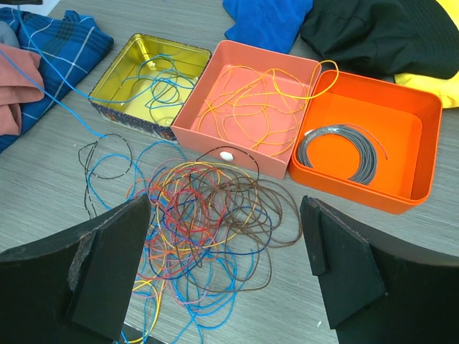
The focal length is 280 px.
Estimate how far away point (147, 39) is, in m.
0.527
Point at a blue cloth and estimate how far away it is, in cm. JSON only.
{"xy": [268, 24], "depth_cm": 53.5}
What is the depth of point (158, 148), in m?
0.486
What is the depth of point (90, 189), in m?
0.467
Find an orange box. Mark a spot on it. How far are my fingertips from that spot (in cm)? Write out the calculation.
Where the fingertips would meet: at (225, 205), depth ~ 14.9 cm
Orange box: at (402, 116), depth ~ 46.6 cm
Ahead = object depth - fingertip depth = 46.6 - 14.9 = 31.7 cm
Right of the fingertips ~ 29.1 cm
Down from the fingertips ~ -11.1 cm
Distance = sqrt(ahead**2 + right**2 + down**2) = sqrt(31.7**2 + 29.1**2 + (-11.1)**2) = 44.4 cm
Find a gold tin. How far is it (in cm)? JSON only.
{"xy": [115, 80], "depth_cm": 51.8}
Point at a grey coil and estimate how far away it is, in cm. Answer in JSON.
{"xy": [366, 172], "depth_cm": 42.6}
